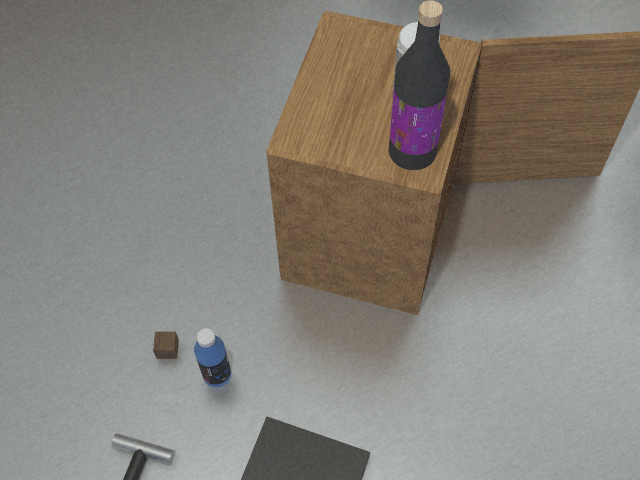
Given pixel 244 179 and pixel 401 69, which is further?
pixel 244 179

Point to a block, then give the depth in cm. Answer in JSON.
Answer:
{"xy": [166, 345], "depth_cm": 161.3}

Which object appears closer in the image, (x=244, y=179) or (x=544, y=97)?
(x=544, y=97)

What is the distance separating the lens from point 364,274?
160.6 centimetres

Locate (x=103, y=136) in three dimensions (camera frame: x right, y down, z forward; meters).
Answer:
(-0.479, -0.229, 1.917)

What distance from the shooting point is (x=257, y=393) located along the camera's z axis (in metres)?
1.604

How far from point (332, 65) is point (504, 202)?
1.809 ft

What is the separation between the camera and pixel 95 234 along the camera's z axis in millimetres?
1786

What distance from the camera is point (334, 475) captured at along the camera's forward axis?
1496 millimetres

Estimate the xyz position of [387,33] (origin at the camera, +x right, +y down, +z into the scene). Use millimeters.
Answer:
(117, -357, 1496)

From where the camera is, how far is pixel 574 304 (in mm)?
1689

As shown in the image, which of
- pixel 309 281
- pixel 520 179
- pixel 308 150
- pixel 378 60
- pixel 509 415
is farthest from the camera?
pixel 520 179

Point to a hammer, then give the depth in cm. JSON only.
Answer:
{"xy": [140, 454], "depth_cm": 152.2}

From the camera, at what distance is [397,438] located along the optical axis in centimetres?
155.6

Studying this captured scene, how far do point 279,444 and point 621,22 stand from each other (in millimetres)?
1305

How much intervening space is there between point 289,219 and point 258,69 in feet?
2.027

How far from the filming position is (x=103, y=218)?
1806mm

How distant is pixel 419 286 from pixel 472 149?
330 millimetres

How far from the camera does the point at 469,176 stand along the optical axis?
5.954 feet
